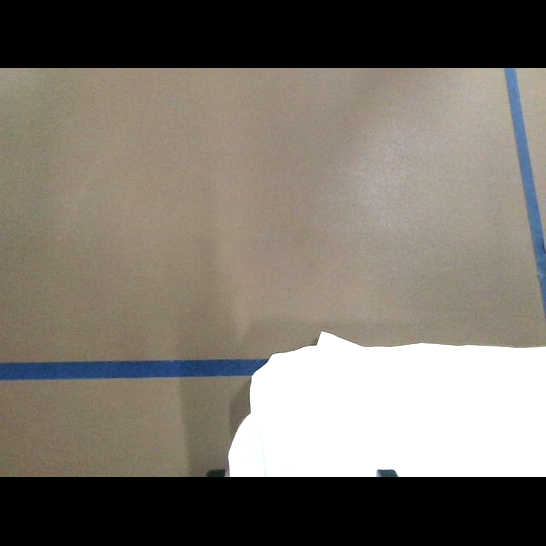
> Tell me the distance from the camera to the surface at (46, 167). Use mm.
262
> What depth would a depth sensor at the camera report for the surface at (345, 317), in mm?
258
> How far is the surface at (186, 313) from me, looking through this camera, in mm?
252
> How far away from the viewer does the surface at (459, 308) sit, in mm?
268
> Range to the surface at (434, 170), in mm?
291
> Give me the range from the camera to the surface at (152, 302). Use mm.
251
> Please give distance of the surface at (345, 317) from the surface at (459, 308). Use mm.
80
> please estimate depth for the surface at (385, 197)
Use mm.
281
